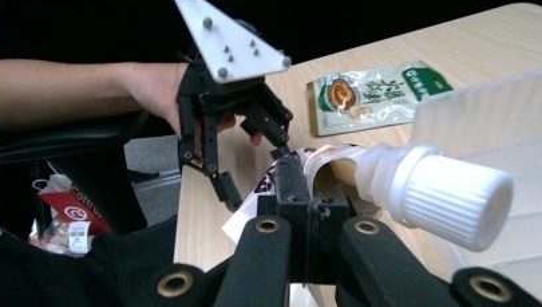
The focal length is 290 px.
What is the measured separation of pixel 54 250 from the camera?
108.5cm

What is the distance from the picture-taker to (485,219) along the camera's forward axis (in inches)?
2.74

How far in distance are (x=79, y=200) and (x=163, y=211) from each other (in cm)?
30.3

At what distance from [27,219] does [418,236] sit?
1.50 metres

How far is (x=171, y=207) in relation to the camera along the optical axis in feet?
3.96

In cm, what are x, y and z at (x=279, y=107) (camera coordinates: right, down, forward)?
(0.8, -4.3, 27.4)

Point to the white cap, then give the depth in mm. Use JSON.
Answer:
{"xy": [451, 196], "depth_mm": 74}

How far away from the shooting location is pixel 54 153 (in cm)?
36.4

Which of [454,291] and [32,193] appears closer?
[454,291]

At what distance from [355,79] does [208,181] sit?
0.24 metres

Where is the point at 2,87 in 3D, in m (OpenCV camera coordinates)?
(-0.311, -0.076, 0.335)

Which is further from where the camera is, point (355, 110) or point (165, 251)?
point (355, 110)

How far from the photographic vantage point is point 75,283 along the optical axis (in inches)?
11.00

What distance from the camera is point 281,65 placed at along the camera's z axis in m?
0.22

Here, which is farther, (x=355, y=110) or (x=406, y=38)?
(x=406, y=38)

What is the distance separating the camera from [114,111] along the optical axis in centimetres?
35.4

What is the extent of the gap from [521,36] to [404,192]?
50.4 cm

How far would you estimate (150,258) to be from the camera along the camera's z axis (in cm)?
31.3
